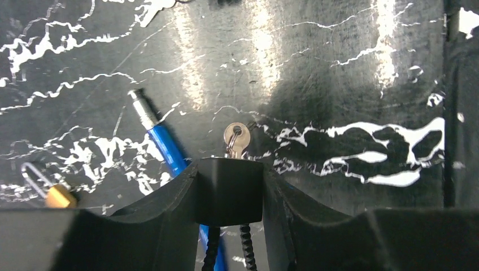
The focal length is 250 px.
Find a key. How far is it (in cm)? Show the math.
Pixel: (236, 135)
Edges: (224, 140), (250, 140)
Span in the image = 250 - 224 = 26 px
Real span ≈ 1.5 cm
Distance = focal length * real span / span in the image = 250 * 1.5 / 26 = 14.4 cm
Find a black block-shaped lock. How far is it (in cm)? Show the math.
Pixel: (228, 177)
Edges: (228, 225), (230, 158)
Span in the image = sqrt((230 - 228)^2 + (225 - 158)^2) = 67 px
Real span ≈ 3.1 cm
Distance = focal length * real span / span in the image = 250 * 3.1 / 67 = 11.6 cm
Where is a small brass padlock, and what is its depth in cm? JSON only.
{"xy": [59, 197], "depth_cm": 24.1}
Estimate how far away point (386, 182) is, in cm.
14.5
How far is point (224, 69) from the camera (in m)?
0.16
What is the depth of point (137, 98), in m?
0.18
